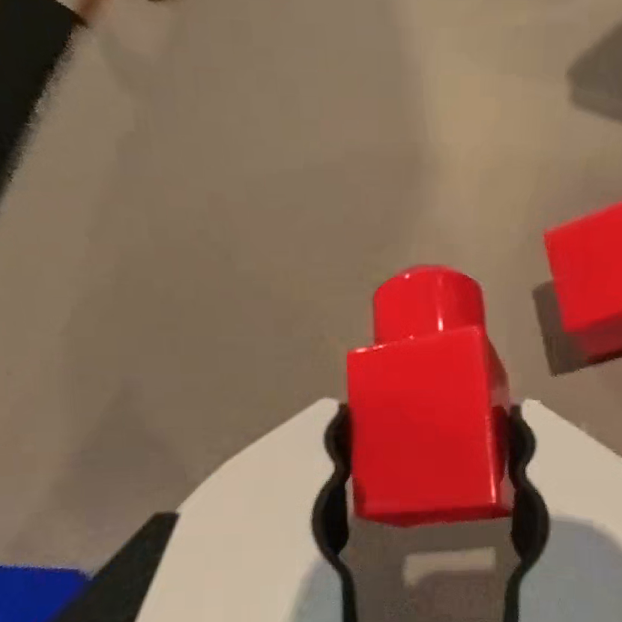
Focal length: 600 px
Operator: Depth reading at the point at <91, 610>? A rough figure will do.
Robot: 0.08m or so.
Operator: Which is the far one, the point at <55, 425> or the point at <554, 327>?
Robot: the point at <55, 425>
Operator: distance camera the point at <547, 38>
A rough figure will do.
Robot: Roughly 0.23m.
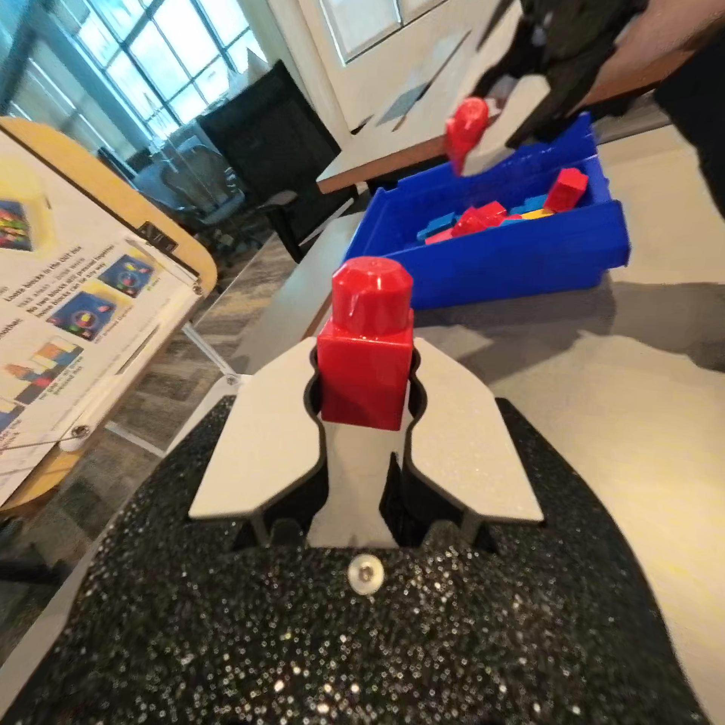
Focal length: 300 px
Operator: Depth reading at the point at <124, 122>? A rough figure will do.
Robot: 4.47m or so.
Operator: Which is the far one, the point at <423, 424> or the point at <161, 631>?
Robot: the point at <423, 424>
Operator: distance camera the point at <213, 4>
A rough figure will do.
Robot: Roughly 3.35m.
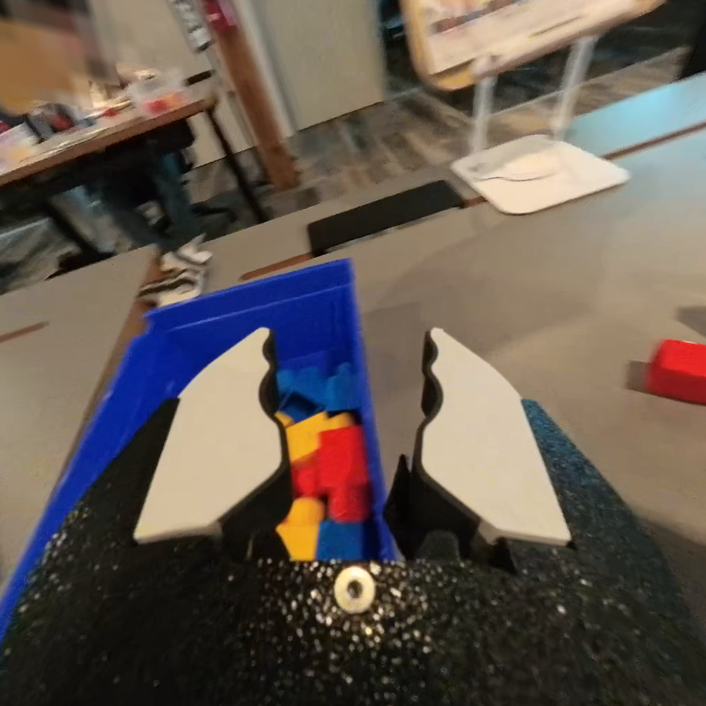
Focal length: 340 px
Operator: Depth reading at the point at <600, 304>? A rough figure will do.
Robot: 0.34m or so.
Operator: Which is the far one, the point at <72, 203> or the point at <306, 43>?
Robot: the point at <306, 43>
Operator: distance camera the point at <445, 395>
A rough figure will do.
Robot: Roughly 0.09m.
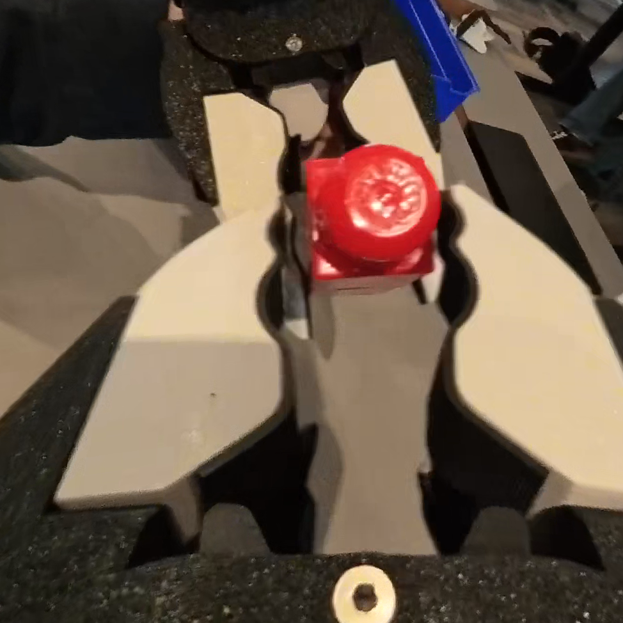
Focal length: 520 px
Operator: Depth reading at the point at <510, 190>? A rough figure will do.
Robot: 0.58m or so.
Operator: Which is the far one, the point at <437, 48> or the point at <411, 405>?
Robot: the point at <437, 48>
Operator: distance camera the point at <53, 393>
A rough figure will do.
Robot: Roughly 0.08m.
